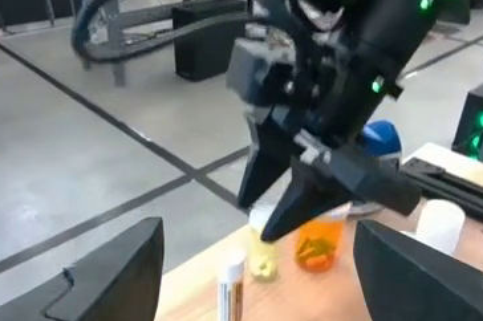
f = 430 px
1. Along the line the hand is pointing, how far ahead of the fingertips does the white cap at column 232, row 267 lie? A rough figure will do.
150 mm
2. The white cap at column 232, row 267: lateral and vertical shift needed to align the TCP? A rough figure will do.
left: 8 mm, down: 107 mm
